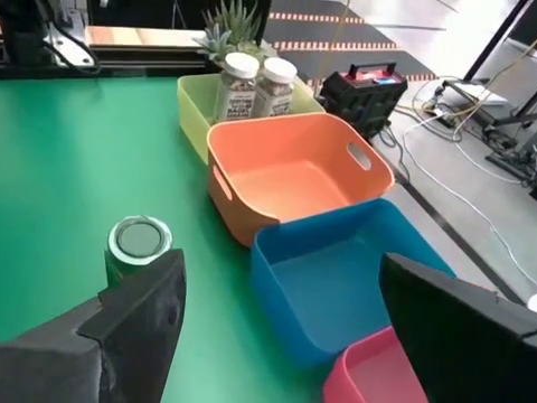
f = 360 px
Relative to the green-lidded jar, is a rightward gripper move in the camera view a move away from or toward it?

away from

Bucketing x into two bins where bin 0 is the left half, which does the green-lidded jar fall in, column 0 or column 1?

column 0

